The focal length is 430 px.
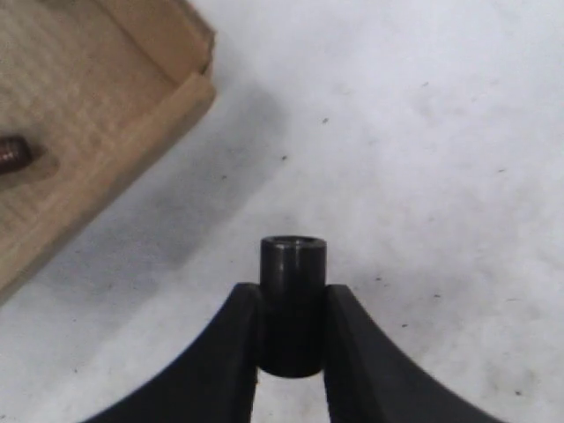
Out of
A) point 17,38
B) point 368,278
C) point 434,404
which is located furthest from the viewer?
point 368,278

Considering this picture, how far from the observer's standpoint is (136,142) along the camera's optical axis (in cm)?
9.7

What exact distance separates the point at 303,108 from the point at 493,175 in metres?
0.073

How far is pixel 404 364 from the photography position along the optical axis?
78 mm

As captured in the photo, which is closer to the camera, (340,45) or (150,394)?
(150,394)

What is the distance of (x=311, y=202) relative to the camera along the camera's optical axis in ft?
0.475

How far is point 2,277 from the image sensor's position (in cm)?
9.4

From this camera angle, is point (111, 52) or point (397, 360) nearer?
point (397, 360)

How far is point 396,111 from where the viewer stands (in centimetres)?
14.9

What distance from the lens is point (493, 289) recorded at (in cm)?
15.7

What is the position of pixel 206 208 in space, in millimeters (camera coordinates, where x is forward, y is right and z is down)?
(138, -24, 5)

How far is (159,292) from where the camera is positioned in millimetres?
137

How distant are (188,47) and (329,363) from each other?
8.2 centimetres

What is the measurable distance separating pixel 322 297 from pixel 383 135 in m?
0.065

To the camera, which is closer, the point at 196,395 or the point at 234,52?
the point at 196,395

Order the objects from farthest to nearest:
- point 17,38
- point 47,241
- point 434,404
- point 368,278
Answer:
point 368,278 > point 17,38 > point 47,241 > point 434,404

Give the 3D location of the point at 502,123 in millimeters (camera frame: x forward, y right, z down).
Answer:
(156, 78, -25)

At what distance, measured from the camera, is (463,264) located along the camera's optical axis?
15.5 cm

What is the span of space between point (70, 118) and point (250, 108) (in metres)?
0.053

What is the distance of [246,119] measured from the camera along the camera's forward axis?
14.0 centimetres

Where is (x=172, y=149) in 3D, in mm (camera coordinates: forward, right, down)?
(136, -34, -14)

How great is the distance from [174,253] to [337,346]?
6.5 cm

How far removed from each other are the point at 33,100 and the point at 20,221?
1.39 inches
